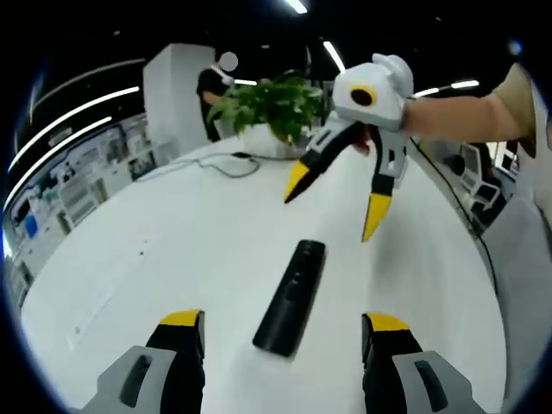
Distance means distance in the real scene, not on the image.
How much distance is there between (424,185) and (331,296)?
0.467 m

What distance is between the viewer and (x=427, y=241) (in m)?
0.237

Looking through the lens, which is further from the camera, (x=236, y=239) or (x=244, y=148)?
(x=244, y=148)

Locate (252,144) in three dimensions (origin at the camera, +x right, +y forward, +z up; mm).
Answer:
(-123, 625, 292)

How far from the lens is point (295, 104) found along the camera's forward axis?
0.457m

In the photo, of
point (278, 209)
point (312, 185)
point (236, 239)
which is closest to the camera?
point (236, 239)

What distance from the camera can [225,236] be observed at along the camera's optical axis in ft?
0.908

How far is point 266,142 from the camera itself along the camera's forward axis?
589 mm

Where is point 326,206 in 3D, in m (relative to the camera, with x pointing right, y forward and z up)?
(0.076, 0.335, 0.031)

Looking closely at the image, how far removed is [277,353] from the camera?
5.07 inches

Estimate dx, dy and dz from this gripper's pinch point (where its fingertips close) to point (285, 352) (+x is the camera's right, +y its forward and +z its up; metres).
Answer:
(0.002, 0.005, -0.060)

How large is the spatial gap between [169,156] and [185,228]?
304.9cm

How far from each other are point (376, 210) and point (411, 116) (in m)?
0.150

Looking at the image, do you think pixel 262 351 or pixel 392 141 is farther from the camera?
pixel 392 141

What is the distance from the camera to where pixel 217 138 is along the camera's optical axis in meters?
1.145

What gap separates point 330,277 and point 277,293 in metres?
0.068

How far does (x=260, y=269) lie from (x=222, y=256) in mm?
61

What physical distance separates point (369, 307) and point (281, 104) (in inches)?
20.75

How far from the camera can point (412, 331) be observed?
13.2cm

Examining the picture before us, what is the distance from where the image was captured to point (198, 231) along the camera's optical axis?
291mm

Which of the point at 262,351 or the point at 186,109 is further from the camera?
the point at 186,109

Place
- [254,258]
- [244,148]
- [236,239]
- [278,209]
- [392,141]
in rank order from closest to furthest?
[392,141], [254,258], [236,239], [278,209], [244,148]

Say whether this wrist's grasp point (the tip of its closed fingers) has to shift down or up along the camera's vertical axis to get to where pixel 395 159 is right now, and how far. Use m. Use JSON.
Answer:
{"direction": "up", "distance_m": 0.118}

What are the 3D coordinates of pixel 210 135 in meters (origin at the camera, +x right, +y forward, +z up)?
(-0.538, 1.130, 0.630)

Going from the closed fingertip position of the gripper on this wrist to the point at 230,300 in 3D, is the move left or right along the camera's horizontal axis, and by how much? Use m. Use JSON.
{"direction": "left", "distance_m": 0.059}

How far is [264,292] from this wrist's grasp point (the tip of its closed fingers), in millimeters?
78

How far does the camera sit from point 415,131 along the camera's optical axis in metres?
0.180
